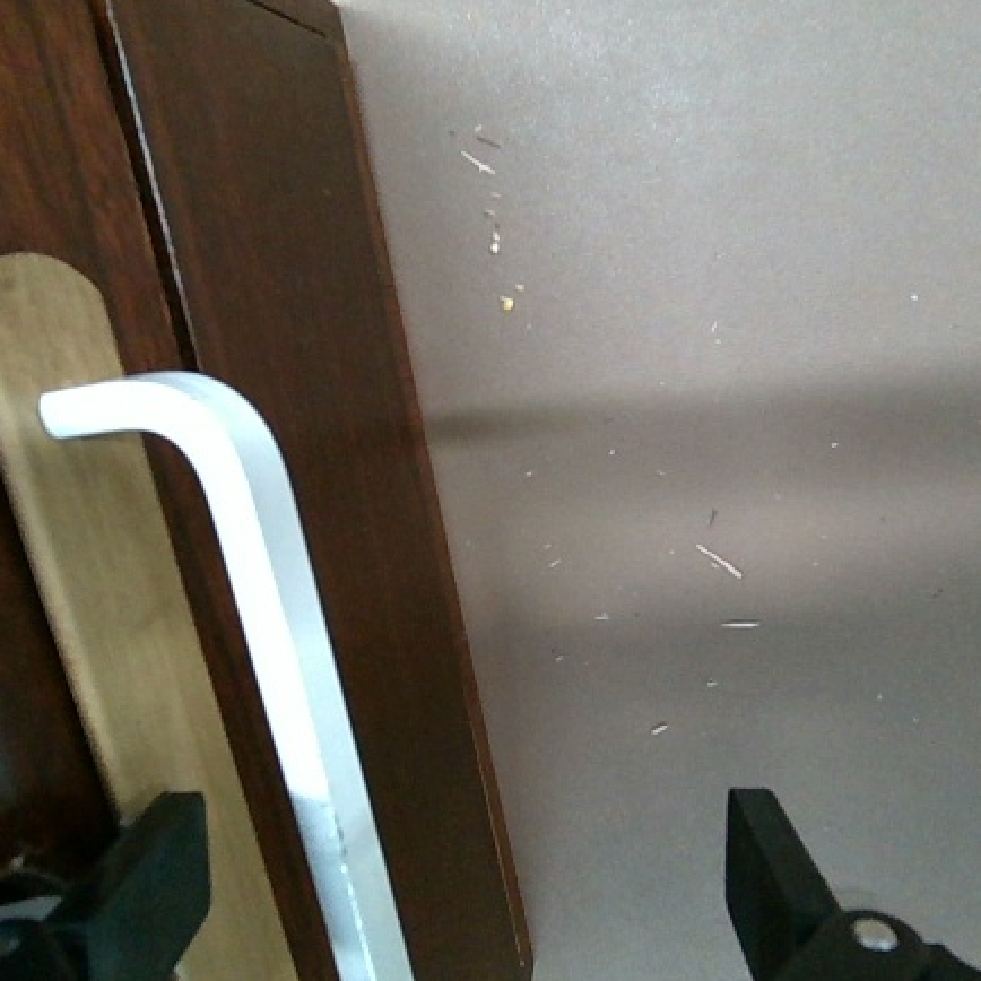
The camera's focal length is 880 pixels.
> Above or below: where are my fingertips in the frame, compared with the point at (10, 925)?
The fingertips appear above the point at (10, 925) in the frame.
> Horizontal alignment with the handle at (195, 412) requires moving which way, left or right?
Pretty sure it's left.
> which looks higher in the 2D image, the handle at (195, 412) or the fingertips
In the 2D image, the handle at (195, 412) appears higher than the fingertips.
